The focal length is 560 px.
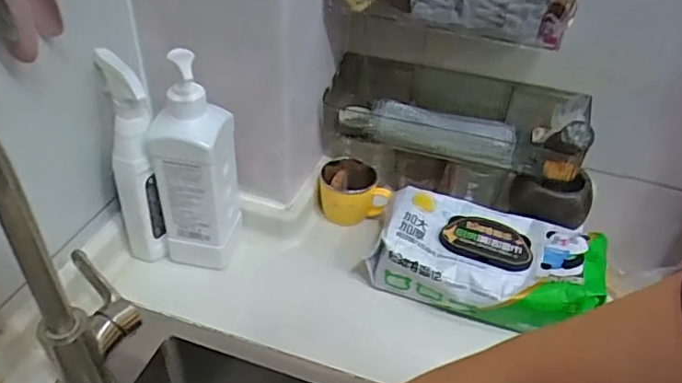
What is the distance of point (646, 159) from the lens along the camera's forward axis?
0.821 m

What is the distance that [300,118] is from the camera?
75.4cm

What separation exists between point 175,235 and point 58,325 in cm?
20.5

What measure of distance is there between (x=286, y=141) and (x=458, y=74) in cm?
26.3

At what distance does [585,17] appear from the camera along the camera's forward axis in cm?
59.2

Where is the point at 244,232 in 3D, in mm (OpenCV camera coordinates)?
(-131, 56, 770)

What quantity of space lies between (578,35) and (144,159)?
19.64 inches

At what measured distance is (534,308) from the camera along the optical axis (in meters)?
0.626

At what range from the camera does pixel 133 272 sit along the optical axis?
72.7 cm

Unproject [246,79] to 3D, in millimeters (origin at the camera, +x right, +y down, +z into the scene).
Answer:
(-115, -136, 685)

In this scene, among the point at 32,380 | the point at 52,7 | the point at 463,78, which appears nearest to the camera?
the point at 52,7

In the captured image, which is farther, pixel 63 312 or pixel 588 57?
pixel 588 57

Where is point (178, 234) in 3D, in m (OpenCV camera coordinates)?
(-0.203, 0.053, 0.706)

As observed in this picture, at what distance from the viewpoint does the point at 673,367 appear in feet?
0.893

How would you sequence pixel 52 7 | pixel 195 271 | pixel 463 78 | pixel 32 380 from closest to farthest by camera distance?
pixel 52 7 < pixel 32 380 < pixel 195 271 < pixel 463 78

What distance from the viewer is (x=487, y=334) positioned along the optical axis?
2.248 ft

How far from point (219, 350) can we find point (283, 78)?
332mm

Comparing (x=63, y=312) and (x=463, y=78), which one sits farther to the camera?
(x=463, y=78)

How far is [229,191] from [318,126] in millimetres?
155

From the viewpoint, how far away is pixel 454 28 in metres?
0.632

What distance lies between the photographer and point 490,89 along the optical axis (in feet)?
2.726

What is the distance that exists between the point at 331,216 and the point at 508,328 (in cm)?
28.7

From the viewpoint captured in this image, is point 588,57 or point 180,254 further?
point 180,254
